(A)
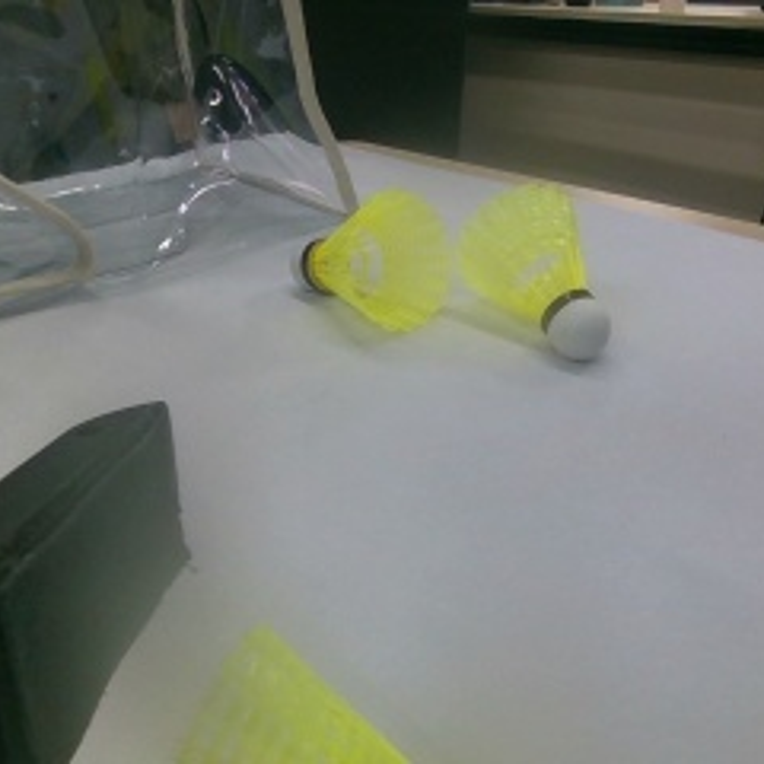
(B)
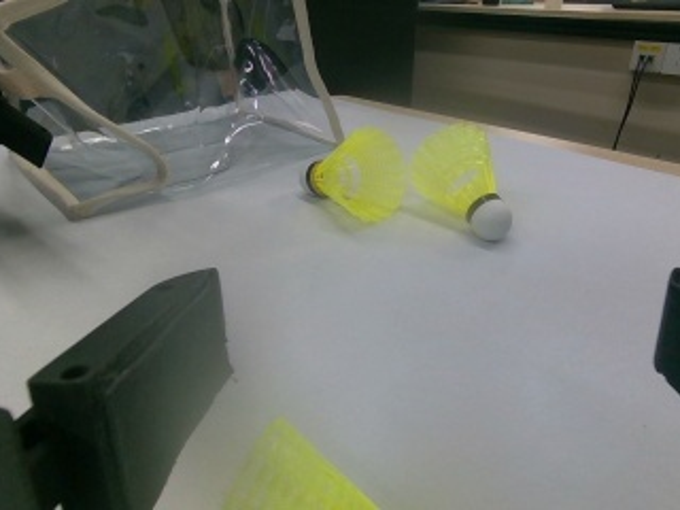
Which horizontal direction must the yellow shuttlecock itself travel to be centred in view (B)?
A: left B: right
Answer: A
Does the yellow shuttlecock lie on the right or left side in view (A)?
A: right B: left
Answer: A
